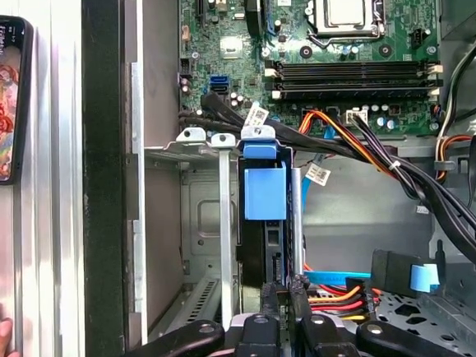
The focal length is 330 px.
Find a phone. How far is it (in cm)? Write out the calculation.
Location: (15, 30)
Opposite edges: (16, 16), (16, 181)
Apparent span = 181 - 16 = 165 px
Physical span ≈ 16.2 cm
Depth = focal length × physical span / apparent span = 330 × 16.2 / 165 = 32.4 cm
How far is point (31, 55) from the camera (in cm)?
32.4
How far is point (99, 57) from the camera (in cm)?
15.0
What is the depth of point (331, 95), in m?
0.289
